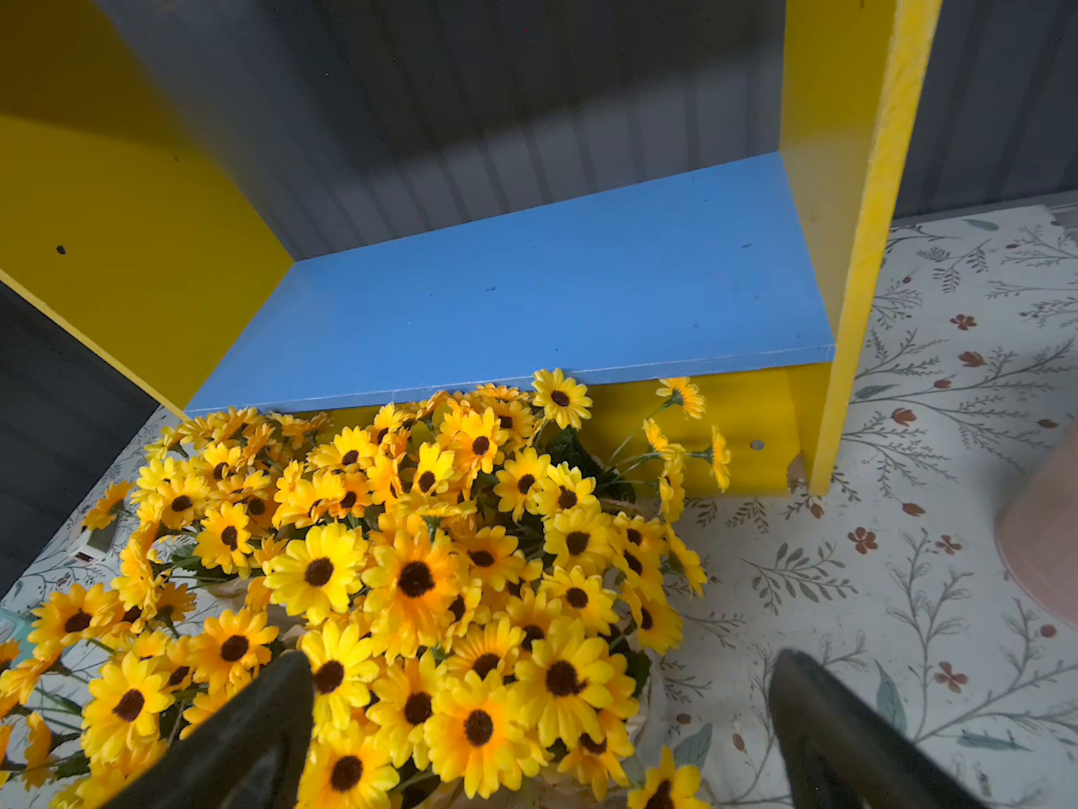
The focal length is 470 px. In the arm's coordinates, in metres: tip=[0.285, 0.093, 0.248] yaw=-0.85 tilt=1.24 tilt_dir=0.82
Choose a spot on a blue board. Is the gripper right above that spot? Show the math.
Blue board: pixel (656, 278)
Going straight down, the gripper lands at: (634, 769)
Gap right in the image ~ 0.046 m
Gap up in the image ~ 0.252 m
Image right, in the arm's axes = (cos(yaw), sin(yaw)) = (cos(-0.85), sin(-0.85)) = (0.660, -0.751)
Image up, in the arm's axes = (-sin(yaw), cos(yaw)) = (0.751, 0.660)
Move = gap right * image right + gap up * image up = 0.046 * (0.660, -0.751) + 0.252 * (0.751, 0.660) = (0.220, 0.132) m
New position = tip + move = (0.285, 0.093) + (0.220, 0.132) = (0.505, 0.225) m
Distance to move = sqrt(0.220**2 + 0.132**2) = 0.257 m
Lined up (within 0.02 m)? 0.257 >= 0.02, so no
